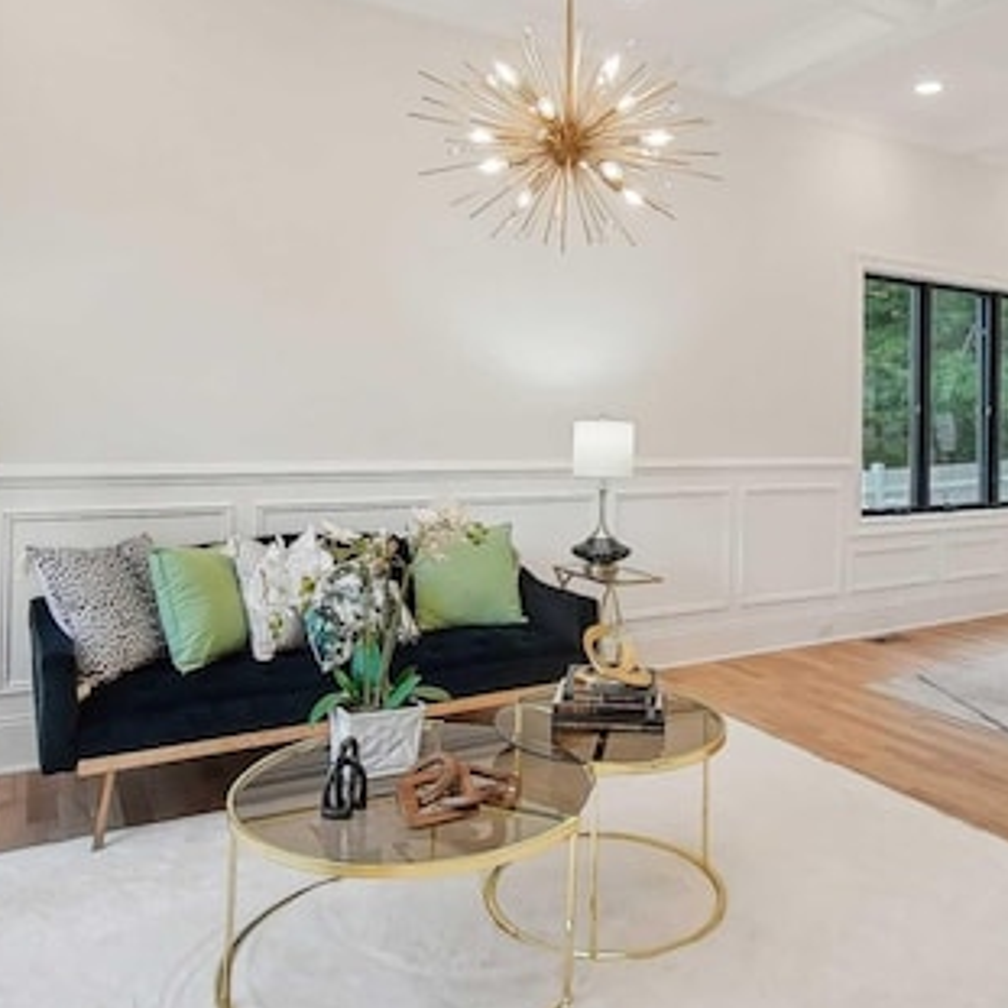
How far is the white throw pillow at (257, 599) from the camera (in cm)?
236.9
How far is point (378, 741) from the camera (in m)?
2.38
